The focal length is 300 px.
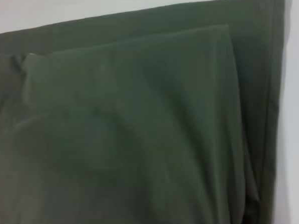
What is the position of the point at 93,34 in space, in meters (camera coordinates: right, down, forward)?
(-0.069, -0.095, 0.376)

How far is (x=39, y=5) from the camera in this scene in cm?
45.7

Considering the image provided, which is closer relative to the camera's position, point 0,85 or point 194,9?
point 194,9

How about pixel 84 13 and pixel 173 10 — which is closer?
pixel 173 10

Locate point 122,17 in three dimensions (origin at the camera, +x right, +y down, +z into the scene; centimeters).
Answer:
(-3.2, -11.4, 36.9)

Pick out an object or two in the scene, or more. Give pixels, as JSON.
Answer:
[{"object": "shirt", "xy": [138, 130]}]

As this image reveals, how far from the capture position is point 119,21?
368mm

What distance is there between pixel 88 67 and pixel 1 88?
12.7cm

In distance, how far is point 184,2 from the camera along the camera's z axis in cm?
34.2

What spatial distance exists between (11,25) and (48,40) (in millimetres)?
95

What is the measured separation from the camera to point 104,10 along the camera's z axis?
15.36 inches

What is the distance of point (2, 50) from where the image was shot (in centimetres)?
43.2

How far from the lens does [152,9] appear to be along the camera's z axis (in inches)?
13.99

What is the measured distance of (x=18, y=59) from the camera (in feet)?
1.345

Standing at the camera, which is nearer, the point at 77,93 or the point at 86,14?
the point at 77,93

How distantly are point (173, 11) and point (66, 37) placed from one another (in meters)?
0.143

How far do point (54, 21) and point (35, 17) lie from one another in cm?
4.3

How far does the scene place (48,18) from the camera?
1.412 ft
